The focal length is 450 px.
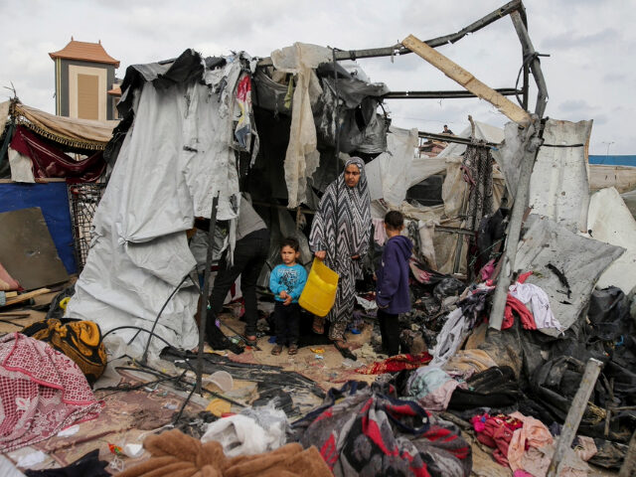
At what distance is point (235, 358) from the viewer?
14.6 feet

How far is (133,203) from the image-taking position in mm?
4633

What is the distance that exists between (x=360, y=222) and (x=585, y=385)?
9.91 ft

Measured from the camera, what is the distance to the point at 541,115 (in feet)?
12.1

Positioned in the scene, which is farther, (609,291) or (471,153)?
(471,153)

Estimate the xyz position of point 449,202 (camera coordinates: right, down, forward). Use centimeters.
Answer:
(261, -72, 890)

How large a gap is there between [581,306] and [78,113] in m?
25.1

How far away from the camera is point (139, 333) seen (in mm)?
4305

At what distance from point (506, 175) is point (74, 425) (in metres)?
4.03

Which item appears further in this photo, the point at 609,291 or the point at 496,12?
the point at 609,291

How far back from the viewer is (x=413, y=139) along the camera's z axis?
7.41 meters

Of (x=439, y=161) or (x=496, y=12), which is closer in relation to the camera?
(x=496, y=12)

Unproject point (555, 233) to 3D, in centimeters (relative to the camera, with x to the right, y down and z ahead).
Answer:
(272, -6, 516)

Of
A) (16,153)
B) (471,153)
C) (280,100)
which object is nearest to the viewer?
(280,100)

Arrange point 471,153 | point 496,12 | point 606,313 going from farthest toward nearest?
point 471,153 > point 606,313 > point 496,12

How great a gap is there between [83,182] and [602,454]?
295 inches

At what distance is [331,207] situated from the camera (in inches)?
190

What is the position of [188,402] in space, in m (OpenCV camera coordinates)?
(-0.97, 1.23, 3.35)

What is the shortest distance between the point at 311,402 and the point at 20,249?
5.13 metres

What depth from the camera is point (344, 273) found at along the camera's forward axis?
483 cm

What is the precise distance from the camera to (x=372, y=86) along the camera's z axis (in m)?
4.77

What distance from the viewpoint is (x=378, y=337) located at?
5.36m

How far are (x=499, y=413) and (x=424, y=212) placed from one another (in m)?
6.40
